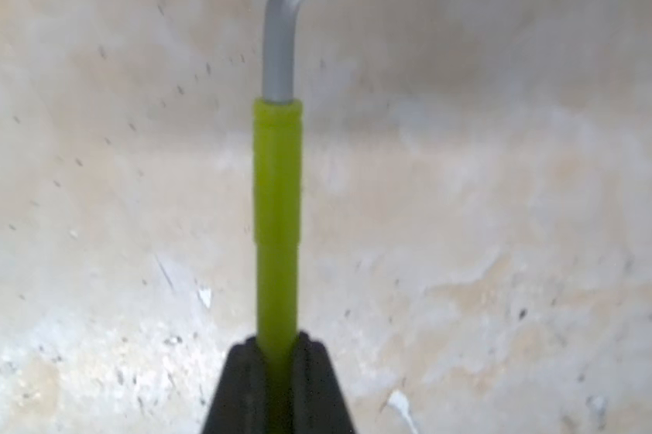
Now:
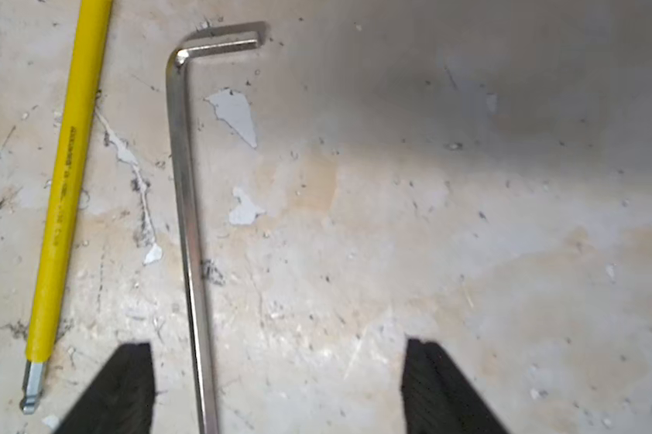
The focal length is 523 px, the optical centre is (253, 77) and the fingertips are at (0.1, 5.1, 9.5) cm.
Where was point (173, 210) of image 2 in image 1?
out of view
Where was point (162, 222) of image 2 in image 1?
out of view
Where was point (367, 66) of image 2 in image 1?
[84, 270]
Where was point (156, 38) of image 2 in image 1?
out of view
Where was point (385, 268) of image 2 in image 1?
out of view
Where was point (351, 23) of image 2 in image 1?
[65, 229]
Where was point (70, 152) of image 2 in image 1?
out of view
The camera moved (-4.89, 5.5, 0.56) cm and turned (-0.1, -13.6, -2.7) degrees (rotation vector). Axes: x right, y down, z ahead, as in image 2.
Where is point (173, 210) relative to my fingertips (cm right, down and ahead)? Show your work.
Match in image 1: out of view, so can't triangulate
Depth ≈ 17.0 cm
Right of the camera ≈ -2.6 cm
Down from the camera ≈ 4.0 cm
From the fingertips = (right, down, depth) − fingertips = (-2.6, 4.0, 17.0) − (0.1, 5.1, 9.5) = (-2.7, -1.1, 7.5) cm
If I closed now, would that point be between the fingertips? no
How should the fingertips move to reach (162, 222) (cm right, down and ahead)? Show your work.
Match in image 1: out of view, so can't triangulate
Depth ≈ 17.1 cm
Right of the camera ≈ -3.0 cm
Down from the camera ≈ 4.4 cm
From the fingertips = (right, down, depth) − fingertips = (-3.0, 4.4, 17.1) − (0.1, 5.1, 9.5) = (-3.1, -0.7, 7.6) cm
If I closed now, would that point be between the fingertips? no
